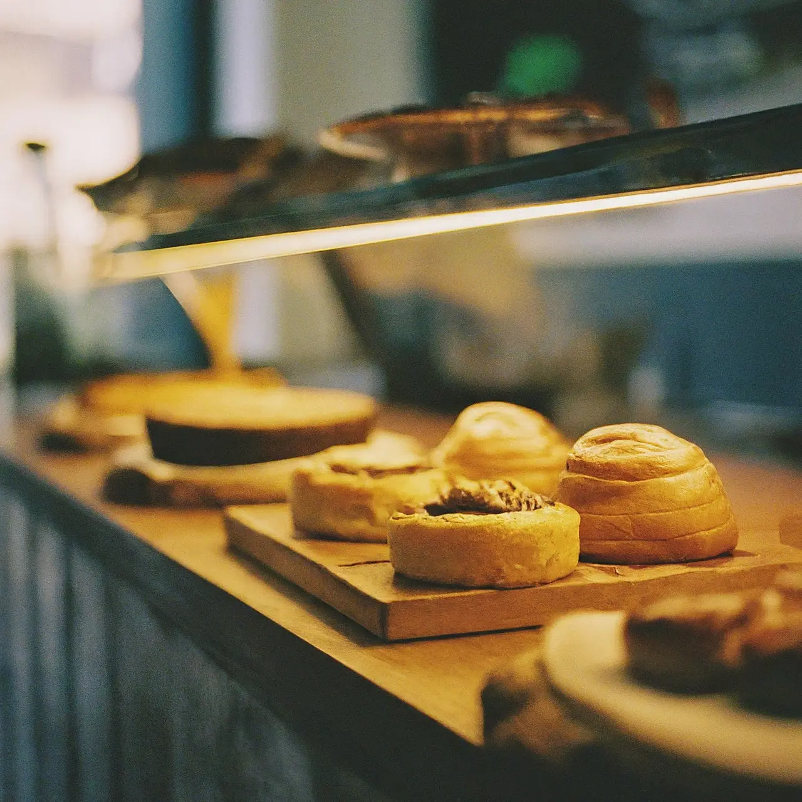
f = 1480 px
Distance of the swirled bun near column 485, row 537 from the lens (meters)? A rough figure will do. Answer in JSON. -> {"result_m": 0.81}
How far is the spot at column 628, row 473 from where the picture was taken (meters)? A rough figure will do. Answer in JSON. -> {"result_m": 0.84}
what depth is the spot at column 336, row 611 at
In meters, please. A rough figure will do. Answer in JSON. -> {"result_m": 0.85}
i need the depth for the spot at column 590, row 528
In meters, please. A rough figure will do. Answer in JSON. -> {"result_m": 0.85}
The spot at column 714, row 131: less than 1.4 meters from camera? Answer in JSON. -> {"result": true}
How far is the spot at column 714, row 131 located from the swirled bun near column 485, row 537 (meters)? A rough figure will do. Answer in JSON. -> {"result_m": 0.25}
